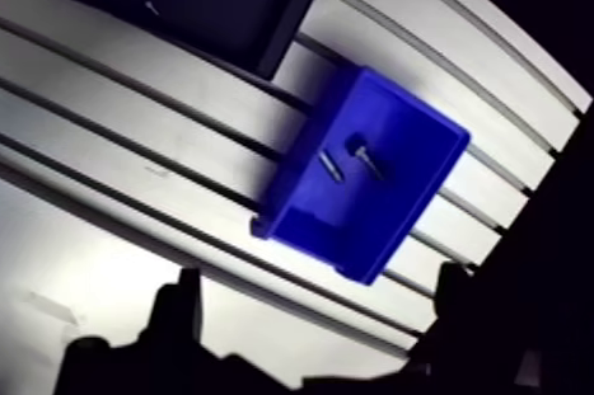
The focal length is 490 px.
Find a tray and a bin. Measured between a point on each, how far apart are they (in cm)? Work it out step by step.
Tray: pixel (206, 3), depth ≈ 35.6 cm
Bin: pixel (309, 231), depth ≈ 43.1 cm
Difference in the image plane ≈ 20.1 cm
Depth difference = 43.1 - 35.6 = 7.5 cm
Straight-line distance = √(difference in the image plane² + depth difference²) = √(20.1² + 7.5²) = 21.5 cm
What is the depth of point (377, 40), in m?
0.373
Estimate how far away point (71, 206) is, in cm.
43.6
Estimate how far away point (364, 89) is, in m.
0.390
